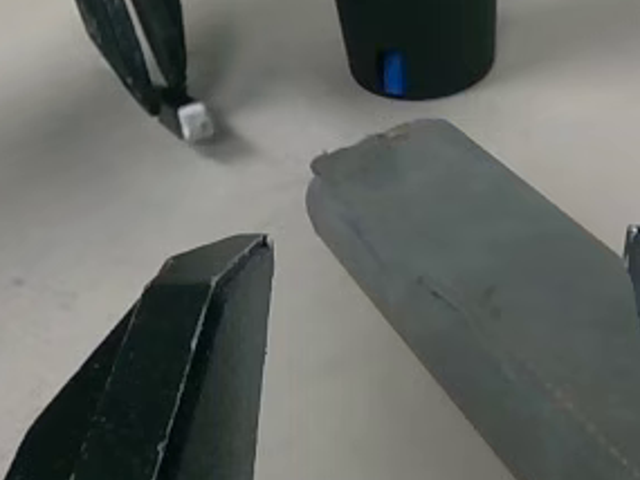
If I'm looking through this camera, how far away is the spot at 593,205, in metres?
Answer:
The camera is 0.269 m from the spot at 593,205.
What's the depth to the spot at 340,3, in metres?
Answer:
Somewhere near 0.319 m.
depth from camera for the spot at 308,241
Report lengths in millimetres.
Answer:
I'd say 281 mm.
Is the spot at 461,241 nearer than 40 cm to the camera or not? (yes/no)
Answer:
Yes.
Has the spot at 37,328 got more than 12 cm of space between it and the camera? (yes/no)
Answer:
Yes.
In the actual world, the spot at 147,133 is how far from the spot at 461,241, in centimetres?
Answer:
I get 15.9 cm.
